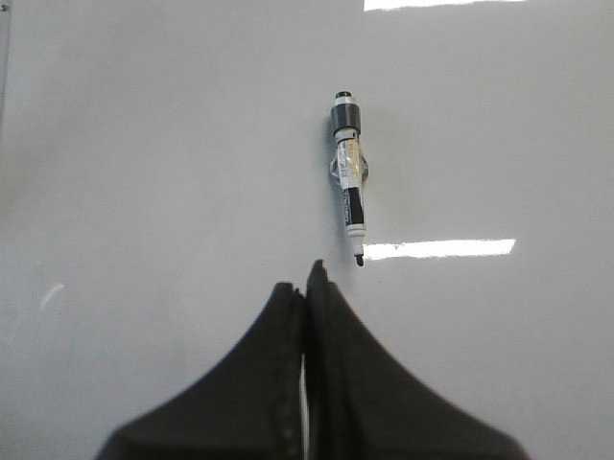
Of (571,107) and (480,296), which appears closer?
(480,296)

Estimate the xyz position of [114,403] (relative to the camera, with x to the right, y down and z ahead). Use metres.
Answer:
(-0.145, 0.147, 0.356)

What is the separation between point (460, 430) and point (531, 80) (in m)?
0.391

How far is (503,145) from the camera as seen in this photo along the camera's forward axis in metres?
0.381

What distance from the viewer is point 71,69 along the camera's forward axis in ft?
1.322

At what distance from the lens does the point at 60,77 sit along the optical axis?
15.82 inches

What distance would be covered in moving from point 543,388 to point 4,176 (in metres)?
0.452

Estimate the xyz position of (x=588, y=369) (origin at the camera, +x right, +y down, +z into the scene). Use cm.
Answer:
(20.7, 11.8, 34.9)

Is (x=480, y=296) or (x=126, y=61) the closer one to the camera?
(x=480, y=296)

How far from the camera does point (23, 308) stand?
1.213 feet

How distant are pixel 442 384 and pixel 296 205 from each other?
0.174 m

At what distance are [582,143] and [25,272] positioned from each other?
45.4 centimetres

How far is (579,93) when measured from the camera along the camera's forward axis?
1.268 ft

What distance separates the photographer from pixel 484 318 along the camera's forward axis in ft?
1.174

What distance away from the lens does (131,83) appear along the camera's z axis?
1.311 ft

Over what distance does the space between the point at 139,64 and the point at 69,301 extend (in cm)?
20.2

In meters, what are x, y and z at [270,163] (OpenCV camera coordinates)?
(-0.031, -0.037, 0.385)

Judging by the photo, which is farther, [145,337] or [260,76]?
[260,76]

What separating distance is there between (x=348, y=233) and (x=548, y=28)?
24.5 cm

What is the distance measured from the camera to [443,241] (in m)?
0.369

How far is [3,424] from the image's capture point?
35.5 cm
